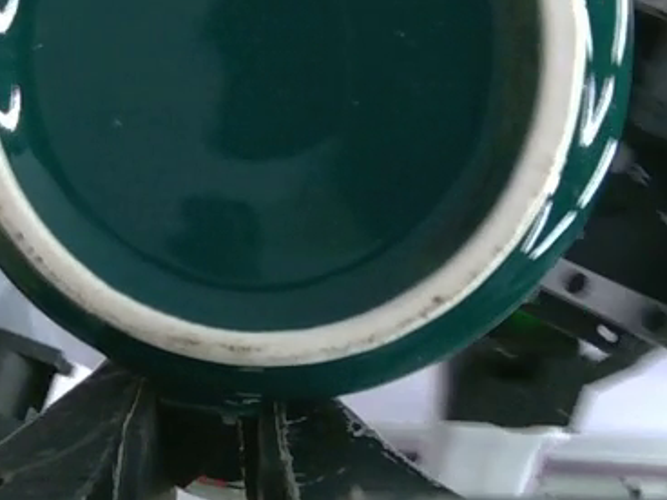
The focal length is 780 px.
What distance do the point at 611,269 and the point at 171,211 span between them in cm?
13.7

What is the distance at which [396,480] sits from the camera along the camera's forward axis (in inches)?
3.02

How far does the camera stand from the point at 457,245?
0.10 m

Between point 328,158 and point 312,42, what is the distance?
0.61 inches

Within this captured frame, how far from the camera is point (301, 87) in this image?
0.10m

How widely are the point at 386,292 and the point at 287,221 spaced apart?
0.02 meters

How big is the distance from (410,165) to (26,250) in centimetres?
5.0

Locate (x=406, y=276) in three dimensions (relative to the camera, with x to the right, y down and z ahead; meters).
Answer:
(0.009, 0.003, 0.098)

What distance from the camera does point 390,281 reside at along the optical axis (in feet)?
0.32

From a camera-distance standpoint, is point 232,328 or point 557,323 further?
point 557,323

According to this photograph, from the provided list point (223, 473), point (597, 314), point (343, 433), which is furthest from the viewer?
point (597, 314)

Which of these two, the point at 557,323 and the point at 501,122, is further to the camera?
the point at 557,323

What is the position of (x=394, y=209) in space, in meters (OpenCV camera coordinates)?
(0.008, -0.005, 0.102)

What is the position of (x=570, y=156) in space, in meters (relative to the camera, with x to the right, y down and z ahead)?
(0.027, -0.011, 0.094)

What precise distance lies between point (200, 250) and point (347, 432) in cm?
3.0

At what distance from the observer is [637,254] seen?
20.3 cm

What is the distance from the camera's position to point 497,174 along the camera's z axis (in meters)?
0.10

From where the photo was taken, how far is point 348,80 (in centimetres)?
10.2

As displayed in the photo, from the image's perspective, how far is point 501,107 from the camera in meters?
0.10

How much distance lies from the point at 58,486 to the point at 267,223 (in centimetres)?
4.3

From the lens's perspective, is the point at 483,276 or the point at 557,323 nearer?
the point at 483,276

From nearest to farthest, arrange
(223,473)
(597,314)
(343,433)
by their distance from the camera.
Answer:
1. (343,433)
2. (223,473)
3. (597,314)

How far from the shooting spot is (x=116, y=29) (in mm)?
100
